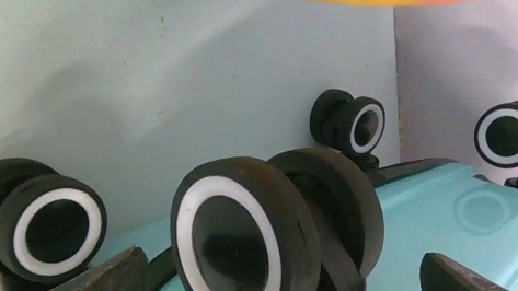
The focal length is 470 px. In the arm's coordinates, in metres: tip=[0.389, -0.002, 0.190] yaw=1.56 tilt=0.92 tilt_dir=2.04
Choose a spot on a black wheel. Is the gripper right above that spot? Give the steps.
Black wheel: at (6, 173)
Going straight down, the gripper lands at: (280, 262)
Offset right in the image ≈ -0.019 m
Offset up in the image ≈ -0.012 m (measured parallel to the ground, though from here the point appears above the landing spot)
Image right, in the arm's axes = (cos(yaw), sin(yaw)) = (cos(1.56), sin(1.56)) = (0.011, 1.000)
Image up, in the arm's axes = (-sin(yaw), cos(yaw)) = (-1.000, 0.011)
Move = offset right × image right + offset up × image up = -0.019 × (0.011, 1.000) + (-0.012) × (-1.000, 0.011) = (0.012, -0.019) m
New position = tip + move = (0.389, -0.002) + (0.012, -0.019) = (0.401, -0.021) m
Length of the move = √(0.012² + (-0.019)²) = 0.022 m
Lined up (within 0.02 m)? 0.022 ≥ 0.02, so no
